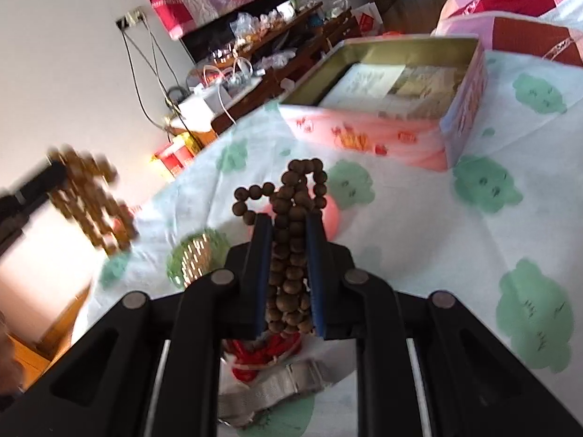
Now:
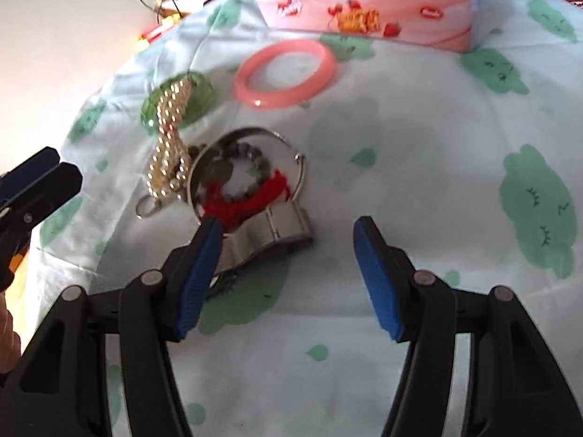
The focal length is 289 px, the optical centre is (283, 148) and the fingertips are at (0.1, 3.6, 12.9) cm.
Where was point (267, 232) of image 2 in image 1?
[289, 385]
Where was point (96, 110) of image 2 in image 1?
[123, 258]
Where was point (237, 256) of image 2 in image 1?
[267, 399]
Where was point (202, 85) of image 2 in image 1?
[220, 244]
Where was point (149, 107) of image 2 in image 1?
[173, 263]
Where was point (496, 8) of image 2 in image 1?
[486, 102]
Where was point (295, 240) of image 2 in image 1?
[314, 389]
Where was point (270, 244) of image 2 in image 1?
[292, 393]
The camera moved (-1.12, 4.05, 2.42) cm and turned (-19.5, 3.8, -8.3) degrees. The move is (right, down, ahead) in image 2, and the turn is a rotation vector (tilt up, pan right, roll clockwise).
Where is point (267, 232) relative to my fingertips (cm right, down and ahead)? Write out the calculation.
Match in image 1: (289, 385)
Lens distortion: too large to triangulate
Depth by eye ≈ 12.2 cm
Right of the camera ≈ -0.7 cm
Down from the camera ≈ 3.7 cm
From the fingertips = (right, down, depth) - fingertips = (-0.7, 3.7, 12.2) - (0.1, 3.6, 12.9) = (-0.8, 0.1, -0.7) cm
Between the fingers? yes
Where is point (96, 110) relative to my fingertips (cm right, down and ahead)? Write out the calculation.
Match in image 1: (123, 258)
Lens distortion: too large to triangulate
Depth by eye ≈ 26.3 cm
Right of the camera ≈ -20.2 cm
Down from the camera ≈ -4.1 cm
From the fingertips = (right, down, depth) - fingertips = (-20.2, -4.1, 26.3) - (0.1, 3.6, 12.9) = (-20.3, -7.7, 13.4) cm
Between the fingers? no
